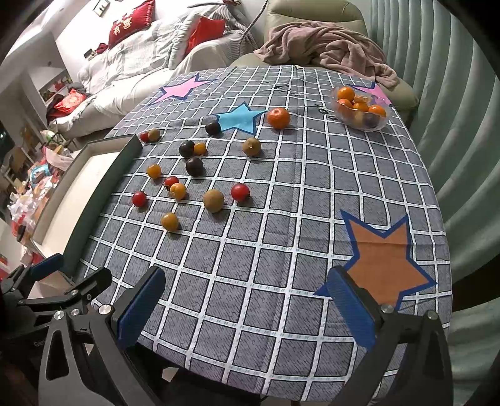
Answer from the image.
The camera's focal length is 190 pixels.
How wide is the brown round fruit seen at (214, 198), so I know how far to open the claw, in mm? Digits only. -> 25
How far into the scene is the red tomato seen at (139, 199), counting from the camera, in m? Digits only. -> 0.243
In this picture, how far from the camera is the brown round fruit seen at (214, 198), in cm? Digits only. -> 21.8
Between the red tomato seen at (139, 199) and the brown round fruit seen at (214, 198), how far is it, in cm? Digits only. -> 11.7
